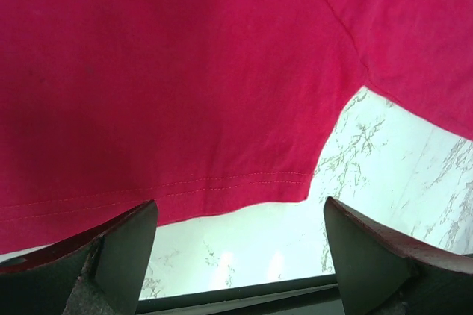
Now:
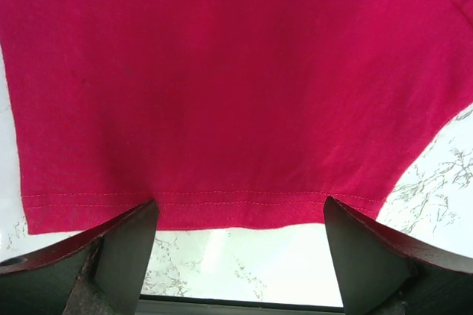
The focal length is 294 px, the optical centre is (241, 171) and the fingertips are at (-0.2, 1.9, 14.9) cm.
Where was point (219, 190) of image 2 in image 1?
[180, 181]
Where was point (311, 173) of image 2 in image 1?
[256, 156]
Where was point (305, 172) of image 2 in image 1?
[251, 156]
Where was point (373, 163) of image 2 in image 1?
[300, 142]
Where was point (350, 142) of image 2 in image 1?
[282, 126]
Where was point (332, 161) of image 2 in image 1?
[270, 144]
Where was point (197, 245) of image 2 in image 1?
[169, 237]
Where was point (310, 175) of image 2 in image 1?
[255, 158]
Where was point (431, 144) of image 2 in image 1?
[341, 122]
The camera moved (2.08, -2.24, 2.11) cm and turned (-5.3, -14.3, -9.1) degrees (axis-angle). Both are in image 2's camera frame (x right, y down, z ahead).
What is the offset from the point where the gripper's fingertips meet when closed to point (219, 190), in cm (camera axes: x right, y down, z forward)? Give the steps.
Match in image 1: (180, 181)
Lens distortion: small
Corrected for the turn = (180, 181) rotated by (5.3, 14.3, 9.1) degrees = (255, 150)
Disparity in y = 150 - 190 = -40 px
Pixels from centre = 150 - 171 = -21 px
Depth = (focal length * move down - pixels from centre * move ahead) / disparity = (294 * (-2.24) - (-21) * 2.11) / (-40) = (-658.56 - (-44.31)) / (-40) = -614.25 / (-40) = 15.4 cm
Right of the camera = (x - centre x) * depth / focal length = (219 - 241) * 15.4 / 294 = -1.2 cm
Down from the camera = (y - centre y) * depth / focal length = (190 - 171) * 15.4 / 294 = 1.0 cm
From the fingertips = (right, down, depth) - fingertips = (-1.2, 1.0, 15.4) - (-0.2, 1.9, 14.9) = (-1.0, -0.9, 0.5) cm
Between the fingers? maybe
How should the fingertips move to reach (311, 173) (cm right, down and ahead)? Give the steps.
Match in image 1: (256, 156)
Lens distortion: small
Corrected for the turn = (256, 156) rotated by (5.3, 14.3, 9.1) degrees = (337, 136)
Disparity in y = 136 - 173 = -37 px
Pixels from centre = 136 - 171 = -35 px
Depth = (focal length * move down - pixels from centre * move ahead) / disparity = (294 * (-2.24) - (-35) * 2.11) / (-37) = (-658.56 - (-73.85)) / (-37) = -584.71 / (-37) = 15.8 cm
Right of the camera = (x - centre x) * depth / focal length = (311 - 241) * 15.8 / 294 = 3.8 cm
Down from the camera = (y - centre y) * depth / focal length = (173 - 171) * 15.8 / 294 = 0.1 cm
From the fingertips = (right, down, depth) - fingertips = (3.8, 0.1, 15.8) - (-0.2, 1.9, 14.9) = (4.0, -1.8, 0.9) cm
Between the fingers? no
